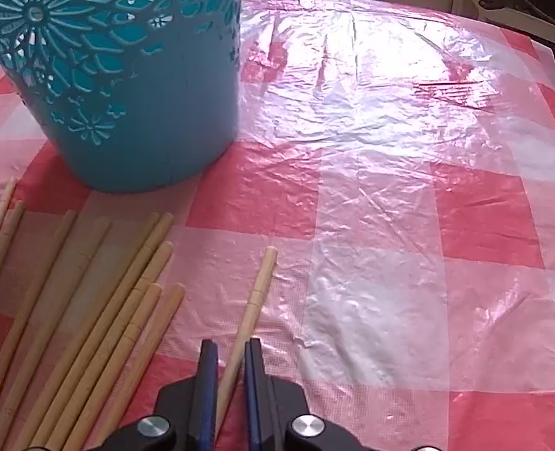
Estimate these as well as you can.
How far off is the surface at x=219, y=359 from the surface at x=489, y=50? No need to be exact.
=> approximately 12 inches
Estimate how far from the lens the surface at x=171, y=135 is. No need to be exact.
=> approximately 6 inches
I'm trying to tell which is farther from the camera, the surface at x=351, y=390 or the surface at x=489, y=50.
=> the surface at x=489, y=50
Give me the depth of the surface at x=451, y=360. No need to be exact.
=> approximately 5 inches
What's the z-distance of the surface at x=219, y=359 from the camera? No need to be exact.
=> approximately 5 inches
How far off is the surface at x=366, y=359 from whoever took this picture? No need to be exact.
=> approximately 5 inches
